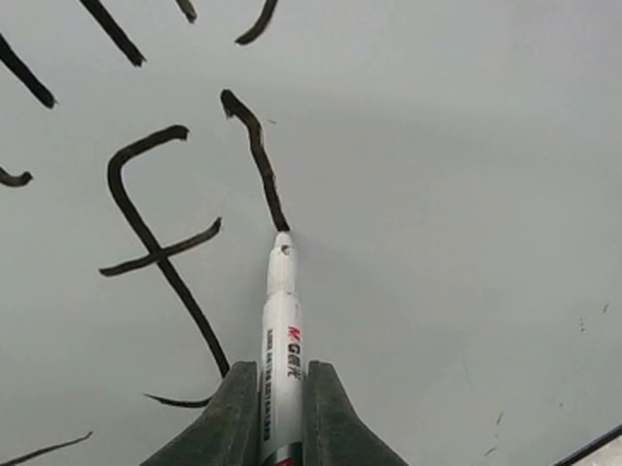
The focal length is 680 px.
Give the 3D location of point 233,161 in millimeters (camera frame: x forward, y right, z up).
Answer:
(173, -20, 18)

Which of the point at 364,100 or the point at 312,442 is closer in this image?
the point at 312,442

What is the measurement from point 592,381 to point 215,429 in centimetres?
19.9

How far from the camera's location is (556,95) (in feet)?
0.630

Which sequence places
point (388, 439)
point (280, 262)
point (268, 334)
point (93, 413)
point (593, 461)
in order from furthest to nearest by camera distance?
point (593, 461)
point (388, 439)
point (93, 413)
point (280, 262)
point (268, 334)

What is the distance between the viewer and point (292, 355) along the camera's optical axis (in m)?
0.141

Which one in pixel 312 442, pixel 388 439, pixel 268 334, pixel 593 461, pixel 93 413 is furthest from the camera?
pixel 593 461

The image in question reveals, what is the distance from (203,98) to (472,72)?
0.071m

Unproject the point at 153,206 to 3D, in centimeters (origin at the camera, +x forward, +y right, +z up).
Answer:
(17.2, -4.0, 0.7)

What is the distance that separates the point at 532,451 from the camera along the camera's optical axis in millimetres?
267

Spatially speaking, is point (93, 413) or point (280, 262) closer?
point (280, 262)

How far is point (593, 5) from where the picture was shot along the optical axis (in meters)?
0.183

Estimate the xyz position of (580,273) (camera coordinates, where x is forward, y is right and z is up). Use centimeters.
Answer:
(22.8, 9.2, -1.4)

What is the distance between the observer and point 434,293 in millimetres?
213

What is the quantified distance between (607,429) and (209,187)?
8.09 inches

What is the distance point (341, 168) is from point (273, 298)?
0.144 ft

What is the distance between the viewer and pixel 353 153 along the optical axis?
7.16 inches

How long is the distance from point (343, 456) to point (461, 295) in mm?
134

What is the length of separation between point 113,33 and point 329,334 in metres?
0.106

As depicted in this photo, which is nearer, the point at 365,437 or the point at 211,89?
the point at 365,437

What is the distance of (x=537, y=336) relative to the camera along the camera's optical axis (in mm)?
236

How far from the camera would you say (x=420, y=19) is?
17.1cm

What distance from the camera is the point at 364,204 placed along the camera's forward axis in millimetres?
190
